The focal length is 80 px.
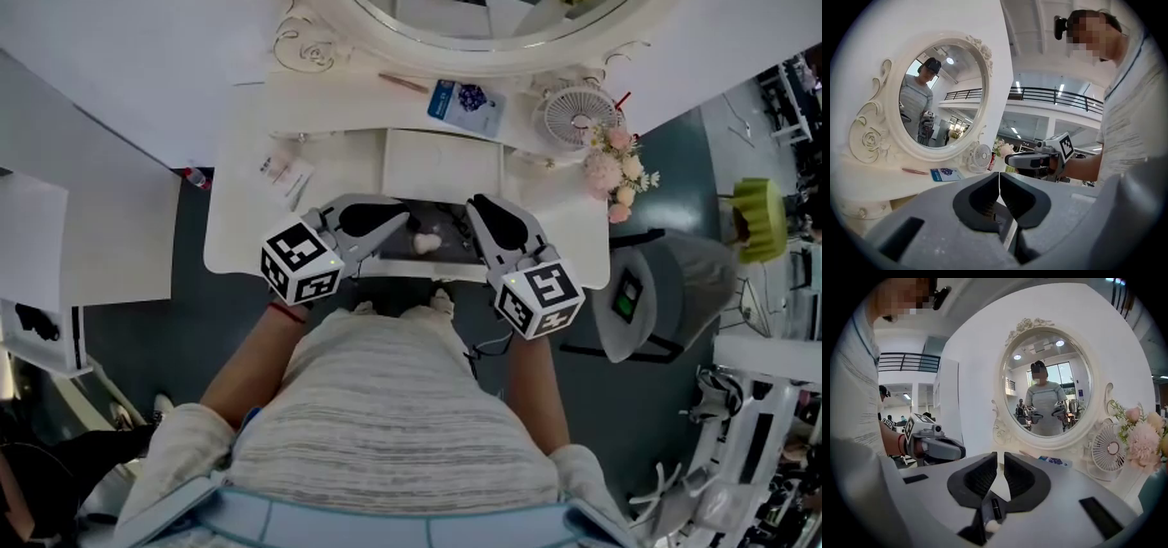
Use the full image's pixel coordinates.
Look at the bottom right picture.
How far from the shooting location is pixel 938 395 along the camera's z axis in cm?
98.6

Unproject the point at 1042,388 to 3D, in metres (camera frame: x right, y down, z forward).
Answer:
(0.215, -0.130, 0.365)

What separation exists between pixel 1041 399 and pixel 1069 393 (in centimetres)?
13.7

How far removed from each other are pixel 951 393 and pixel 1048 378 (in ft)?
3.67

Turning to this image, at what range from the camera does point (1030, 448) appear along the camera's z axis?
0.38m

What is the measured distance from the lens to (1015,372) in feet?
1.46

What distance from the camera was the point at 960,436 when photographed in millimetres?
1055

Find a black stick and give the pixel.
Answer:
[996, 509]

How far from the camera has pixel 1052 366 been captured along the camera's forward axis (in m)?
0.32

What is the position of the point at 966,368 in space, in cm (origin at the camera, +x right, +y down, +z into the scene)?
(-42.1, -55.2, 86.4)

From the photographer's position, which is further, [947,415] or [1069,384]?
[947,415]

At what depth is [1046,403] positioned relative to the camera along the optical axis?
0.36 meters

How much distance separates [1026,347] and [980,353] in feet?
1.59

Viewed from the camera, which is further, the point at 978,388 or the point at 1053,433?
the point at 978,388

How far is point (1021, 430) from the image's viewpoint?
1.378 ft

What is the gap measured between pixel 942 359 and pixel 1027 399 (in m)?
1.27

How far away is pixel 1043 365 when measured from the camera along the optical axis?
34.5 centimetres
